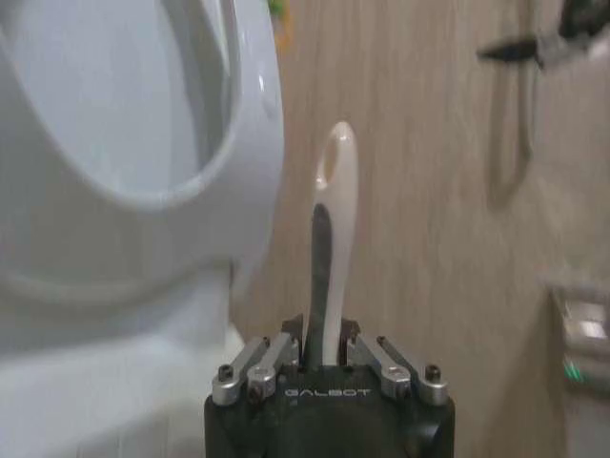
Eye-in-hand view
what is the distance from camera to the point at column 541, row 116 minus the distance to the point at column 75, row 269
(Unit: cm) 29 centimetres
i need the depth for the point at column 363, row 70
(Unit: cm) 71 centimetres
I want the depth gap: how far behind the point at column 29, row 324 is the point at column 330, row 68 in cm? 52 centimetres
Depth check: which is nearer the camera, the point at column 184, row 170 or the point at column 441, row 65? the point at column 184, row 170
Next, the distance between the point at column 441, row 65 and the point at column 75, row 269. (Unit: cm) 65 centimetres
